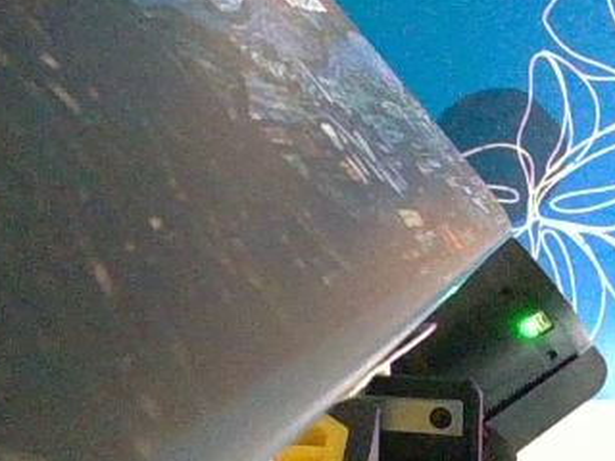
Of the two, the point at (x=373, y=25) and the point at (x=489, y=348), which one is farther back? The point at (x=373, y=25)
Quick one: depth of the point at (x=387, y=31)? 60.9 centimetres
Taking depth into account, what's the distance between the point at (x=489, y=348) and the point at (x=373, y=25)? 38.9 centimetres
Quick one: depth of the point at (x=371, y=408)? 18.4 centimetres
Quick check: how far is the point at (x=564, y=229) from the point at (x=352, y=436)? 51.0 centimetres
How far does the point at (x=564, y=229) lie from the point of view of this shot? 64.1 centimetres
